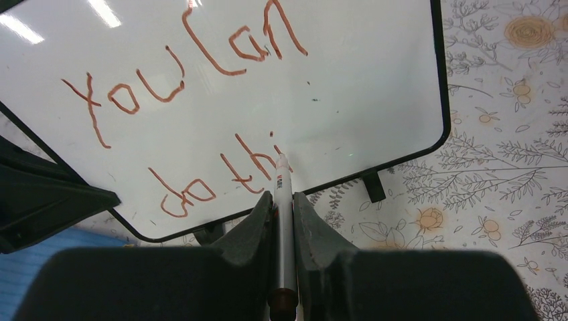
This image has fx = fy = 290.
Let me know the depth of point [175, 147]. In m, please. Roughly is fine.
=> Around 0.23 m
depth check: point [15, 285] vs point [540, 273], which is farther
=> Point [15, 285]
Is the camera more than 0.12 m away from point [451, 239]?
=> Yes
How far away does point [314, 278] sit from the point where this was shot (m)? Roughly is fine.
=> Around 0.05 m
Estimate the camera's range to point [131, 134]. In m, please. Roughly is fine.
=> Around 0.22 m
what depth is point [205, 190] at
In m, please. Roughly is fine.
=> Around 0.25 m
